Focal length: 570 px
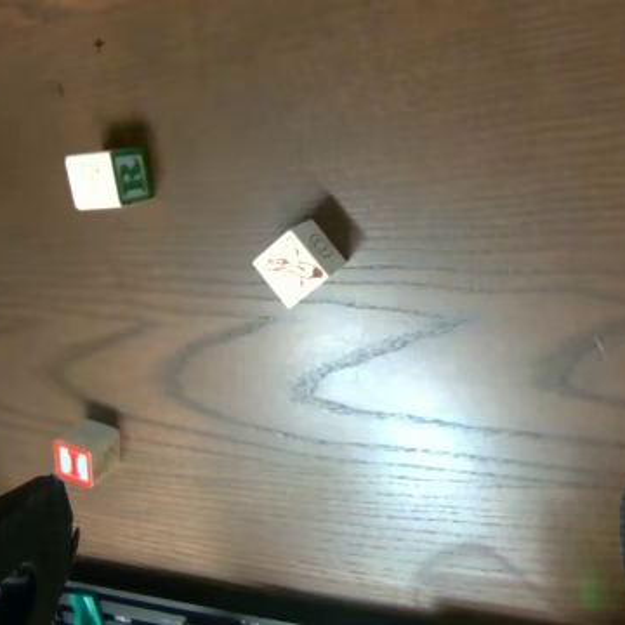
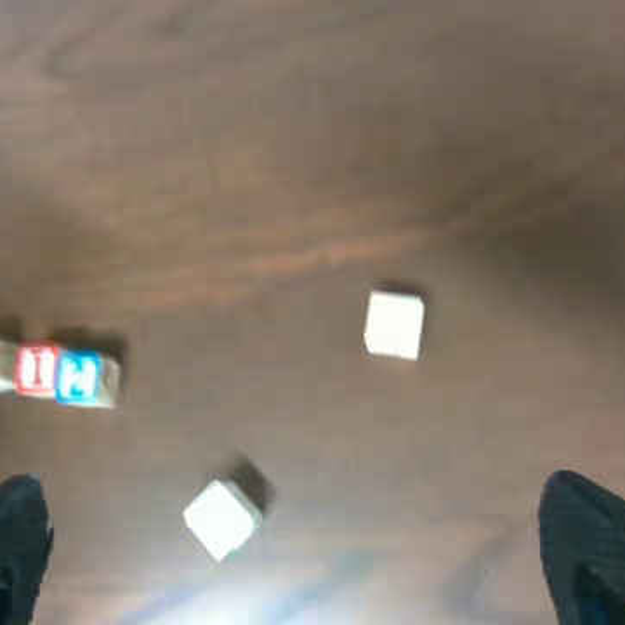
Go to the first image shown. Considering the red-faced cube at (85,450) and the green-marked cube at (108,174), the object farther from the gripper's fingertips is the red-faced cube.
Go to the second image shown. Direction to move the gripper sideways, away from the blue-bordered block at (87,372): right.
